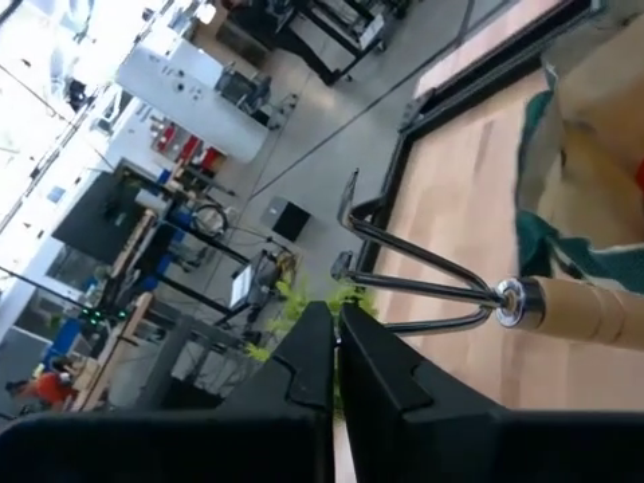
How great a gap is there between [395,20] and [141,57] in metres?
2.400

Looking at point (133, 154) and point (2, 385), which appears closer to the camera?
point (2, 385)

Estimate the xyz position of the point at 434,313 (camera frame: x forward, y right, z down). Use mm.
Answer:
(495, 125, 81)

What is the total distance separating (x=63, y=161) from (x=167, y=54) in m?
1.442

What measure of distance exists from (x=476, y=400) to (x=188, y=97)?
15.245 ft

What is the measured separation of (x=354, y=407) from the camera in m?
0.084

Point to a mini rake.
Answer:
(560, 309)

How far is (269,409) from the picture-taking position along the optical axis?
0.056m

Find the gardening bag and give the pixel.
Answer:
[593,201]

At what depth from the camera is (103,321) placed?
3137 mm

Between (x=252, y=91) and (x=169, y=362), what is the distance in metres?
2.891

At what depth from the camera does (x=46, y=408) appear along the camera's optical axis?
2895 mm

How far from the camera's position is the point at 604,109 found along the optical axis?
0.988 feet

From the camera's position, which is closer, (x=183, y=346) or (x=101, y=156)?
(x=183, y=346)

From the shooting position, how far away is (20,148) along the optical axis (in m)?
3.722

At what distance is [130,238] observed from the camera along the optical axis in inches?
123.70

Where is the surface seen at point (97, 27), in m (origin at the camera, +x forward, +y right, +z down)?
(4.017, -2.157, -2.054)

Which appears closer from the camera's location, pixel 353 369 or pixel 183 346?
pixel 353 369

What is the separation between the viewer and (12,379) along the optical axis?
331.5cm
